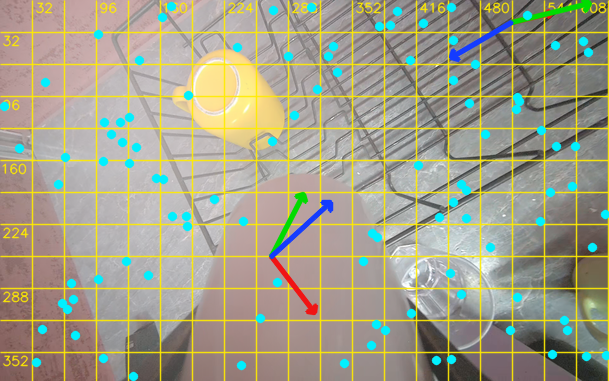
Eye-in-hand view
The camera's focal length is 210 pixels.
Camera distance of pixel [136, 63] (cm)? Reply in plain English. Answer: Roughly 36.9 centimeters.
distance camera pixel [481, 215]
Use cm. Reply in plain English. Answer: It's about 27.7 centimeters away.
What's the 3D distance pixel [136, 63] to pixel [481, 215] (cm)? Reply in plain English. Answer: It comes to 57.8 centimeters.
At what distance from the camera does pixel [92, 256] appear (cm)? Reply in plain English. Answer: 37.0 centimeters.
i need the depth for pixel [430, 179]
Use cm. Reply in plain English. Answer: The depth is 28.7 centimeters.
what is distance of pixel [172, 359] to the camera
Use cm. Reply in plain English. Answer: I'd say 6.5 centimeters.
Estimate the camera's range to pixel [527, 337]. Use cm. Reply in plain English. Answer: It's about 26.4 centimeters away.
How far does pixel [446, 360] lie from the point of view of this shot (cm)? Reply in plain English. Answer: About 6.3 centimeters from the camera.
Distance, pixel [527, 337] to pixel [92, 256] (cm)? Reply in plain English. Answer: 65.6 centimeters or so.
